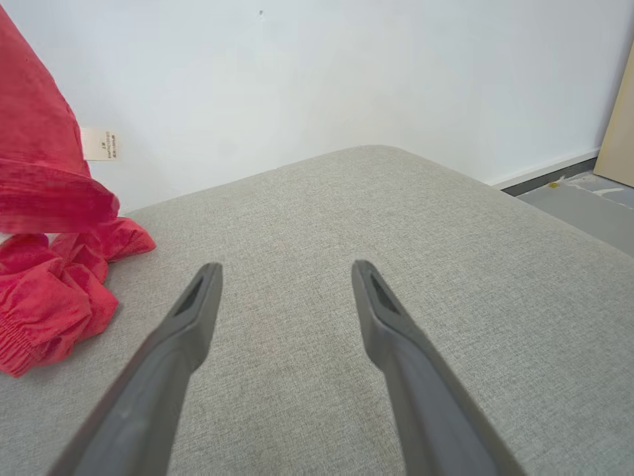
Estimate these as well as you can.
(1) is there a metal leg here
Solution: no
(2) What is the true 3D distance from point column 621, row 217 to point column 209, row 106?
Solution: approx. 0.937 m
